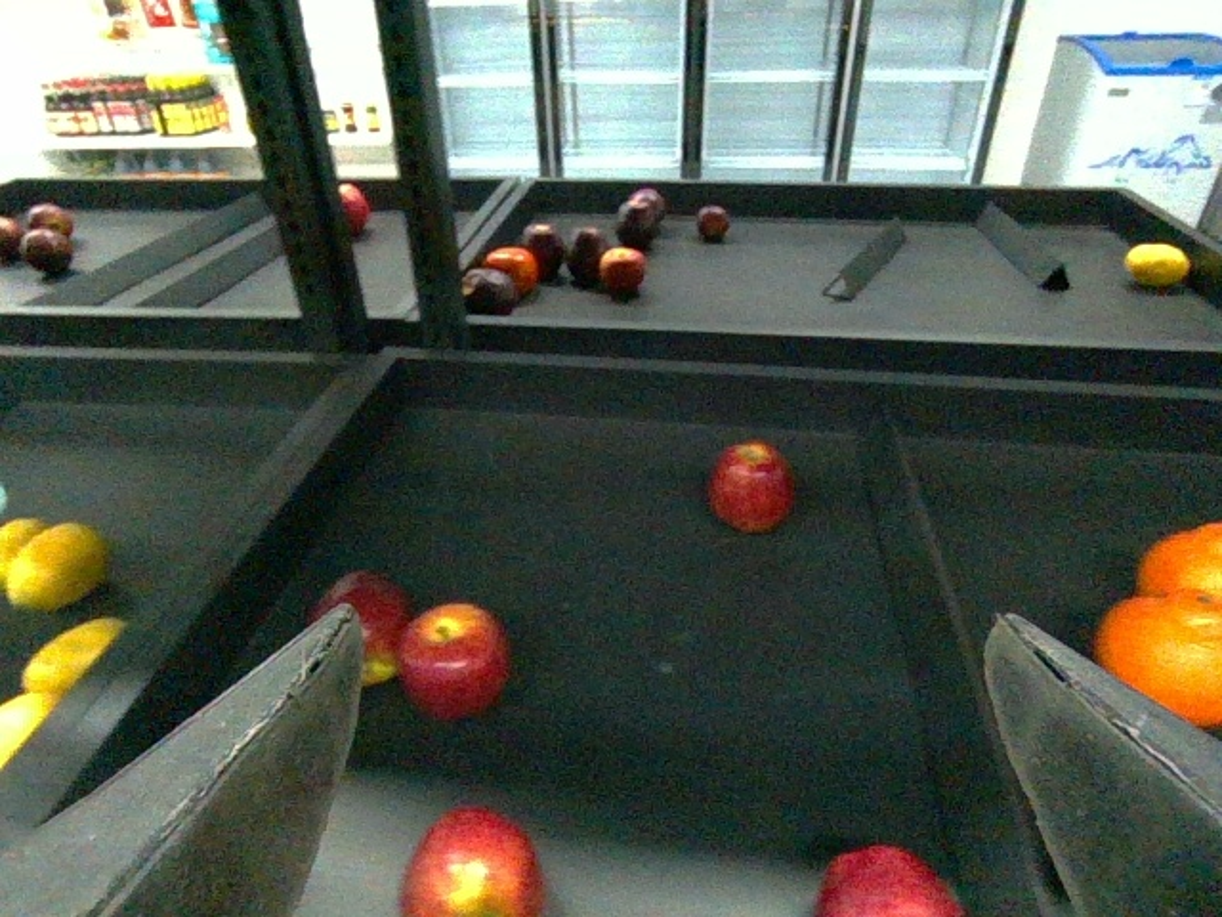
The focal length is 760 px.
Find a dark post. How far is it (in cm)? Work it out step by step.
Location: (308, 172)
Endpoints: (265, 182), (333, 165)
Size in pixels = sqrt((333 - 265)^2 + (182 - 165)^2) = 70 px
Real size ≈ 7.7 cm
Depth = focal length * real size / size in pixels = 760 * 7.7 / 70 = 83.6 cm
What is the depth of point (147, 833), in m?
0.06
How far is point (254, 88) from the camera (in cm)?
78.0
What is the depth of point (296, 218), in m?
0.87
